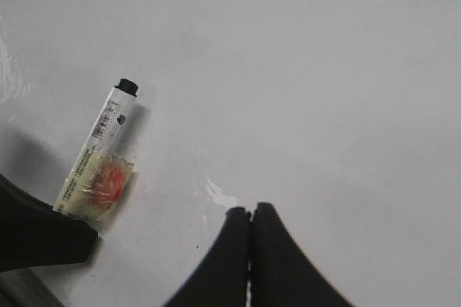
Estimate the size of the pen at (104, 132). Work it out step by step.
Real size ≈ 9.6 cm
Edge pixels: (65, 212), (130, 81)
Apparent size = √((130 − 65)² + (212 − 81)²) = 146 px
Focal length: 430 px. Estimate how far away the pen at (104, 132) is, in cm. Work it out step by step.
Depth = focal length × real size ÷ apparent size = 430 × 9.6 ÷ 146 = 28.3 cm
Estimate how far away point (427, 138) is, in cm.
22.0
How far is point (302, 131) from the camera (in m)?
0.253
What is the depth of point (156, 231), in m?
0.285
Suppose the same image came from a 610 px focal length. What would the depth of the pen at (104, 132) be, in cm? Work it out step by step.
Depth = focal length × real size ÷ apparent size = 610 × 9.6 ÷ 146 = 40.1 cm
